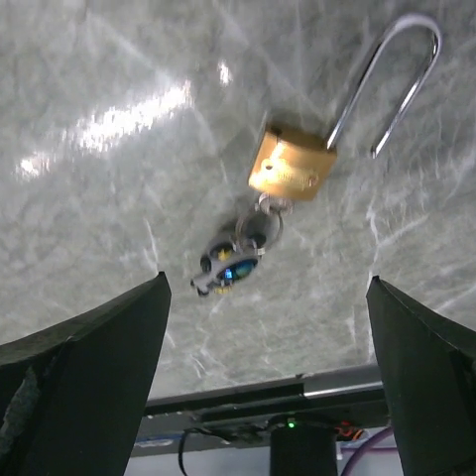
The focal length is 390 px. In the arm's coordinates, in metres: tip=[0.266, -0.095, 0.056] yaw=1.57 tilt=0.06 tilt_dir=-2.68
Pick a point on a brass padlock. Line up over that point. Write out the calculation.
Brass padlock: pixel (295, 161)
Going straight down, the gripper lands at: (273, 200)
Offset right in the image ≈ 0.009 m
Offset up in the image ≈ 0.032 m
Image right, in the arm's axes = (cos(yaw), sin(yaw)) = (cos(1.57), sin(1.57)) = (0.001, 1.000)
Image up, in the arm's axes = (-sin(yaw), cos(yaw)) = (-1.000, 0.001)
Move = offset right * image right + offset up * image up = 0.009 * (0.001, 1.000) + 0.032 * (-1.000, 0.001) = (-0.032, 0.009) m
Target = tip + move = (0.266, -0.095) + (-0.032, 0.009) = (0.234, -0.086) m
Distance to move = sqrt((-0.032)^2 + 0.009^2) = 0.033 m
Lined up before moving (within 0.02 m)? 0.033 >= 0.02, so no
